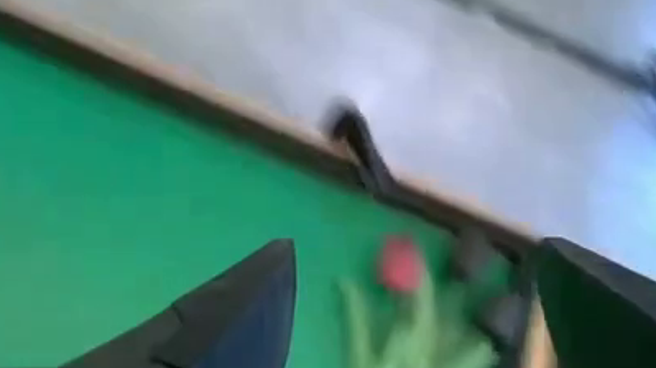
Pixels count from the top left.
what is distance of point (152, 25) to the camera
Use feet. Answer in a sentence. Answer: Seen from the camera, point (152, 25) lies at a depth of 4.6 ft.
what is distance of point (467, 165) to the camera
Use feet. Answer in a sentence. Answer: Seen from the camera, point (467, 165) lies at a depth of 4.8 ft.
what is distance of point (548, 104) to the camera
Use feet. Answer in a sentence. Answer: Seen from the camera, point (548, 104) lies at a depth of 5.4 ft.
